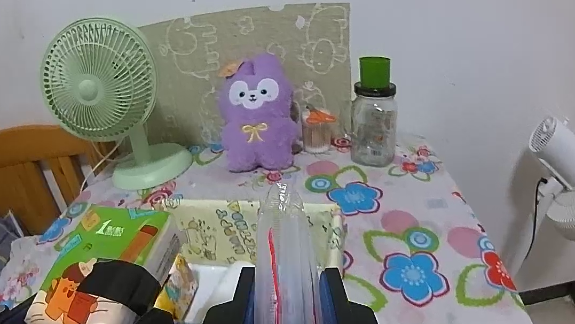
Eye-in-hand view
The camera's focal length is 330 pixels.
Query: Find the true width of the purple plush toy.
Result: about 5.0 inches
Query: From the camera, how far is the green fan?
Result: about 16.7 inches
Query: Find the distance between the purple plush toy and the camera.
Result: about 22.2 inches
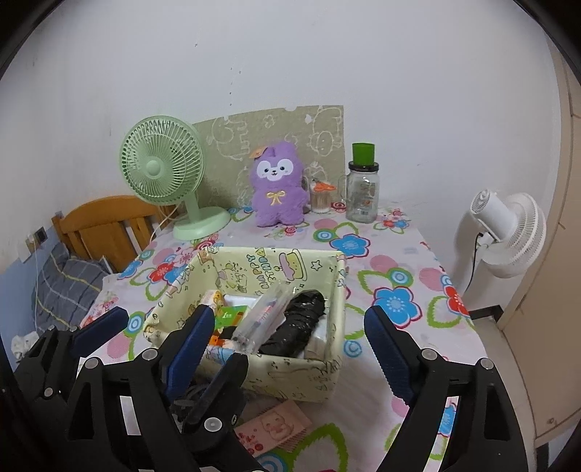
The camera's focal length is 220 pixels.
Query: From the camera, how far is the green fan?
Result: about 15.1 inches
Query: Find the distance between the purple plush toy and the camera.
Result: about 20.6 inches
